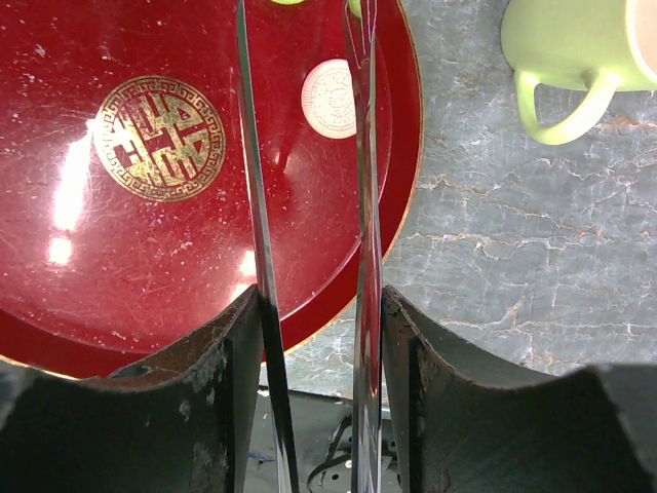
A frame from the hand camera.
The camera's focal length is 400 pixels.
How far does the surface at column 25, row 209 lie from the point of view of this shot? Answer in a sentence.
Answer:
It's 22.4 cm away.
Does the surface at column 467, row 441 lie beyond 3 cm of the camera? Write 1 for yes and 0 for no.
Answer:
1
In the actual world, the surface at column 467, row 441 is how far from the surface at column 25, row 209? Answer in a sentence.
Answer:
The distance is about 25.6 cm.
